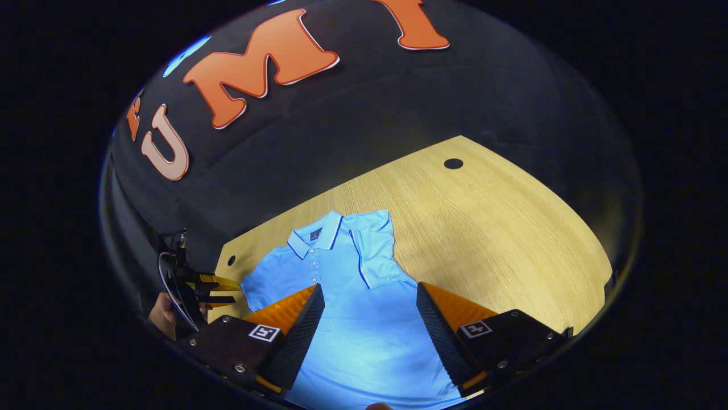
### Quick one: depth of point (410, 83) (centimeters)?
32.9 cm

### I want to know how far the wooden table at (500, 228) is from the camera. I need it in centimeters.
26.3 cm

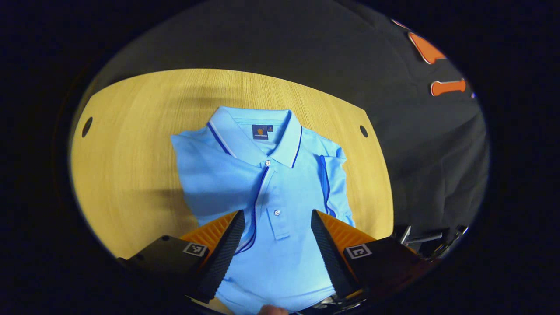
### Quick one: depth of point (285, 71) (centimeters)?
30.3 cm

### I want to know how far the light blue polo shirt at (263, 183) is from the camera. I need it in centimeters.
21.2 cm

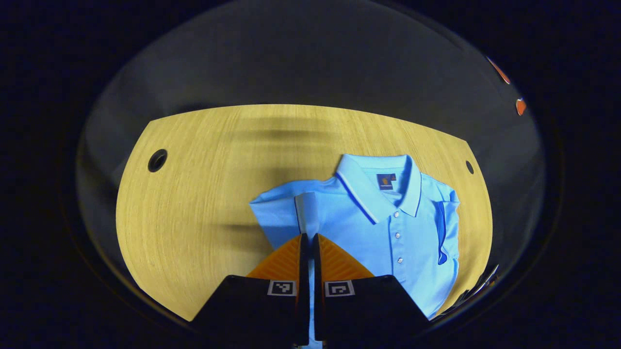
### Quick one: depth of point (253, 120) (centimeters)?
27.4 cm

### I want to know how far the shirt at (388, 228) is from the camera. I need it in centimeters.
20.7 cm

